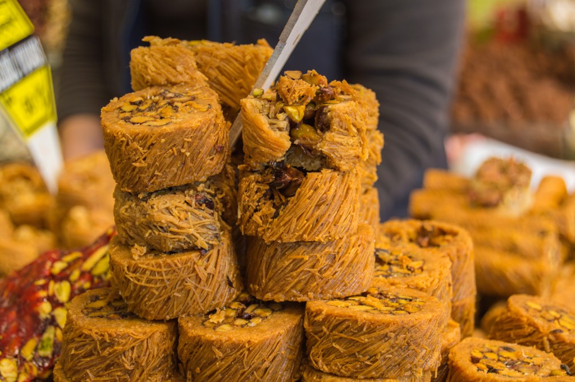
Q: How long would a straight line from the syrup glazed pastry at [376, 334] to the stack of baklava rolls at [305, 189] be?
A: 0.063 metres
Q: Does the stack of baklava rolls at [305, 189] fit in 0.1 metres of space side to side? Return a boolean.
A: true
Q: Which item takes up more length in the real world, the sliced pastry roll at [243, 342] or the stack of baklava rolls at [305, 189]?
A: the stack of baklava rolls
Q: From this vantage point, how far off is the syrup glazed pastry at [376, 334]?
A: 0.347 metres
